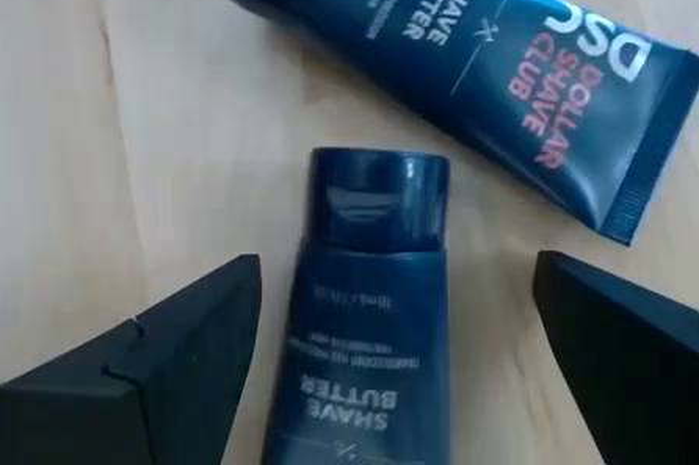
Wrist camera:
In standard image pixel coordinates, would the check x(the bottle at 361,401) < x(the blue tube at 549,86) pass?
yes
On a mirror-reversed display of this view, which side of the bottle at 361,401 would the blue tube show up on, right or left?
left
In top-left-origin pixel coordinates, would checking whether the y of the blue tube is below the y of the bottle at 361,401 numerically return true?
yes
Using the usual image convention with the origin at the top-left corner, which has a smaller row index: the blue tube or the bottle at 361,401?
the blue tube
